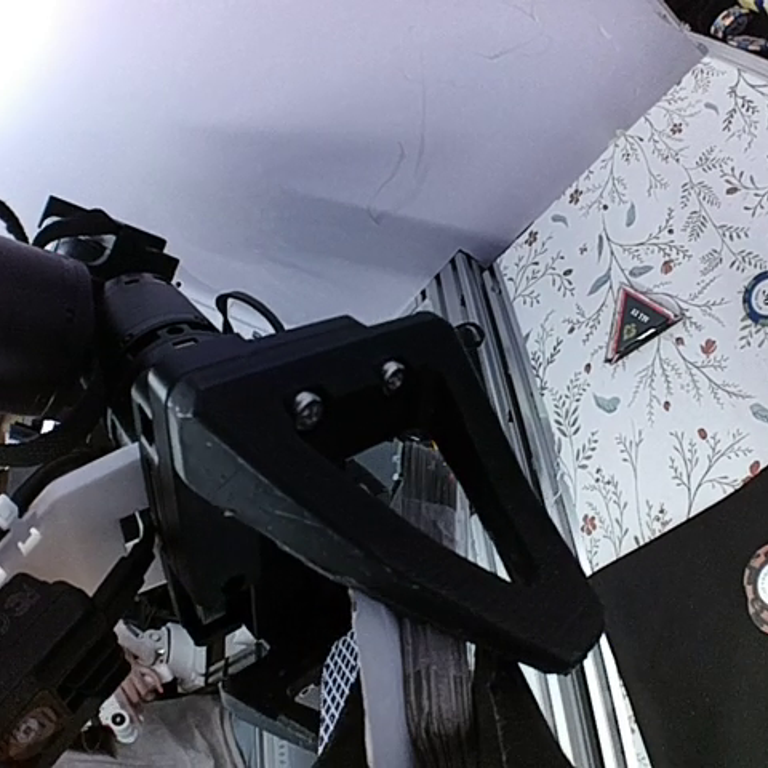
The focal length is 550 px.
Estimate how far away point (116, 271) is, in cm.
19.6
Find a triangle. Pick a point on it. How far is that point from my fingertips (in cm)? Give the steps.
Where the fingertips would meet: at (442, 660), depth ≈ 9.3 cm
Triangle: at (640, 319), depth ≈ 39.0 cm
Forward = object depth − fingertip depth = 39.0 − 9.3 = 29.7 cm
Right of the fingertips ≈ 15.3 cm
Down from the fingertips ≈ -9.9 cm
Distance = √(forward² + right² + down²) = √(29.7² + 15.3² + (-9.9)²) = 34.8 cm
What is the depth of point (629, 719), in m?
0.277
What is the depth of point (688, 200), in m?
0.384
